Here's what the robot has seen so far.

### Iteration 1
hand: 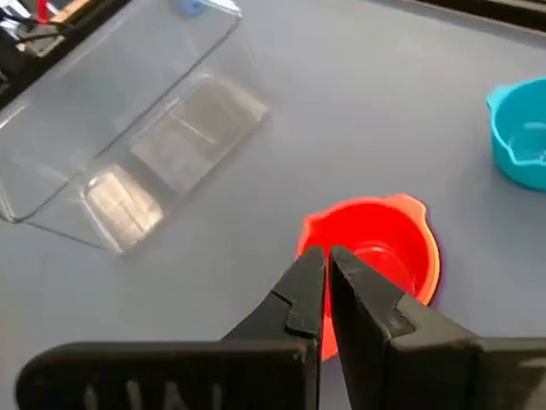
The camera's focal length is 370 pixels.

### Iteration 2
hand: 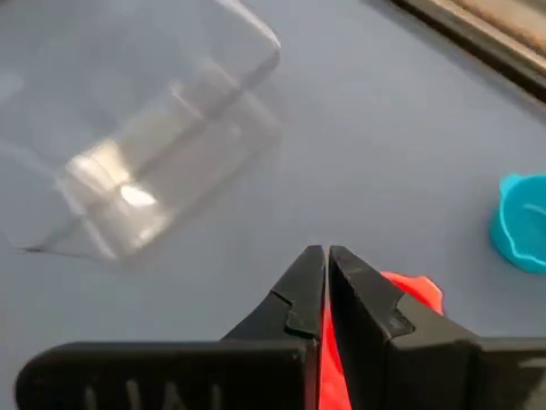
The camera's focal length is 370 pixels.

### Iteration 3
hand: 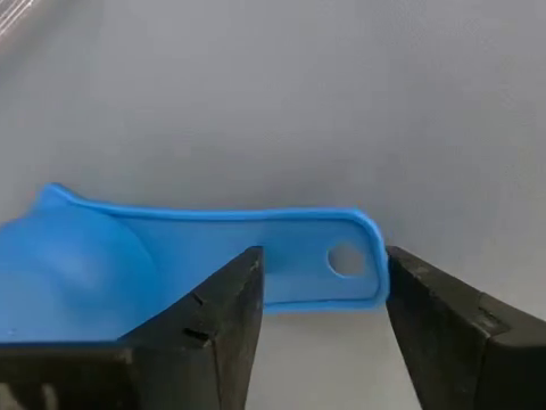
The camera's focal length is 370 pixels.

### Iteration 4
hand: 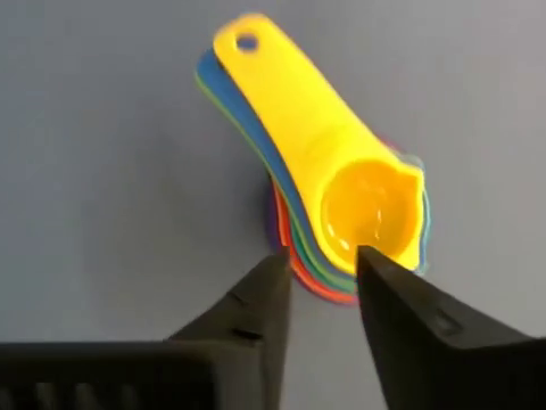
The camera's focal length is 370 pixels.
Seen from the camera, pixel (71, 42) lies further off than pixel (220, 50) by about 0.05 metres.
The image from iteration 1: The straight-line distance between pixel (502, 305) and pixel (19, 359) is 0.37 metres.
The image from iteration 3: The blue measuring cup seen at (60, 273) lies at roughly 0.11 metres from the camera.
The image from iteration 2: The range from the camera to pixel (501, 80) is 0.34 metres.
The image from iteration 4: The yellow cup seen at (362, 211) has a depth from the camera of 0.17 metres.
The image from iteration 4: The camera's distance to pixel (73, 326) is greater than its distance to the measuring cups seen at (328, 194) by 0.04 metres.
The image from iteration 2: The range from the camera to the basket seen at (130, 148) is 0.40 metres.
